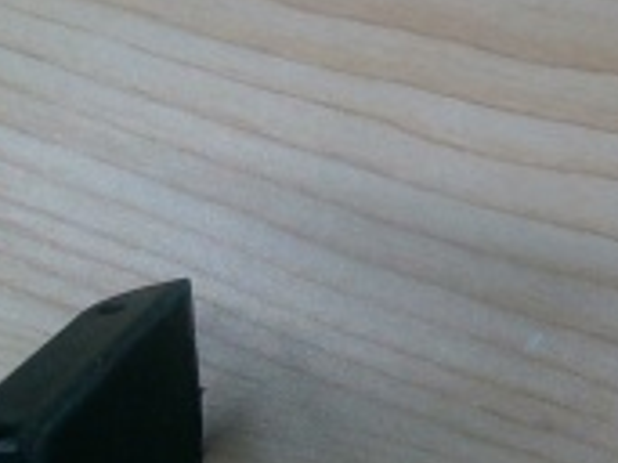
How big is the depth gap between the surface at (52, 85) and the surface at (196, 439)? 4.0 cm
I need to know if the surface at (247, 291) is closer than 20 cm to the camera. yes
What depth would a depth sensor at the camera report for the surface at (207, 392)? 10.8 cm
